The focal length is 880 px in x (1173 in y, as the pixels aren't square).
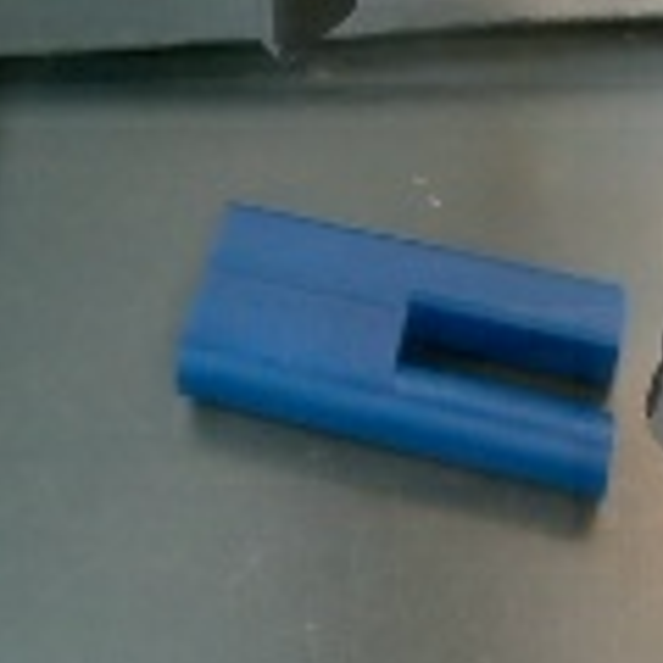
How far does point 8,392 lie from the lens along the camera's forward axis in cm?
22.2

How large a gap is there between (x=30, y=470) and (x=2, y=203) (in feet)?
0.22

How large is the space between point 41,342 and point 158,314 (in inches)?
1.16

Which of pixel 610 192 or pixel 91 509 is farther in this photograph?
pixel 610 192

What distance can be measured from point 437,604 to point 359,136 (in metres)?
0.11

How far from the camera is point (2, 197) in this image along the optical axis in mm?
252

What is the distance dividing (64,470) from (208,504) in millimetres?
36

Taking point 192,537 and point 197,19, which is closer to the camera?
point 192,537

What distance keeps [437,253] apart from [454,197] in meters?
0.03

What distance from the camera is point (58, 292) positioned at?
0.23 meters

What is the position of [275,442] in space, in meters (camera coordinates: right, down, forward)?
(-0.013, 0.020, 0.208)

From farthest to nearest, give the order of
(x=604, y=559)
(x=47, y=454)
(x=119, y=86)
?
(x=119, y=86) → (x=47, y=454) → (x=604, y=559)

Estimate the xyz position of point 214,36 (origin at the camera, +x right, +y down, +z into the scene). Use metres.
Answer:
(-0.033, -0.064, 0.258)

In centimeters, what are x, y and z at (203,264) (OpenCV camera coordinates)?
(-3.3, -1.3, 23.5)

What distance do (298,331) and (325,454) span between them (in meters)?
0.02

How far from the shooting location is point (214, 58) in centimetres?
27.0

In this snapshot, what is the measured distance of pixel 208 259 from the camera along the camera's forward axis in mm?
216

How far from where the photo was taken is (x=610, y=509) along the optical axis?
0.628 feet

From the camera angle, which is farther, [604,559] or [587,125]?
[587,125]

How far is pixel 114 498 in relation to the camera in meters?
0.21

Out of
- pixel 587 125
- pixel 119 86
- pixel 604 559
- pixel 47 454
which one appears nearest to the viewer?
pixel 604 559

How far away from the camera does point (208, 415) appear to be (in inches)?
8.41

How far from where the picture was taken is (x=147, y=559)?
0.650 ft
